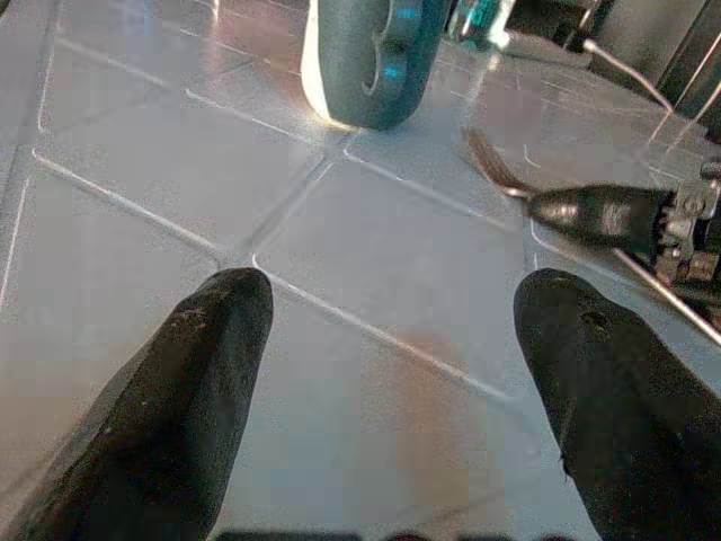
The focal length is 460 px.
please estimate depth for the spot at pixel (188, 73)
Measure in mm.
268 millimeters
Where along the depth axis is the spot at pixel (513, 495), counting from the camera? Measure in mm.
119 millimeters
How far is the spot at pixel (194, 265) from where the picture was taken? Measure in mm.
153 millimeters
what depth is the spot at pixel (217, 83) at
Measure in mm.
268 millimeters
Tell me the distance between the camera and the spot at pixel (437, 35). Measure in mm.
230 millimeters
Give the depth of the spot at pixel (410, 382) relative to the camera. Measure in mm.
139 millimeters
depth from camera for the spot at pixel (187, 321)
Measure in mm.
72 millimeters
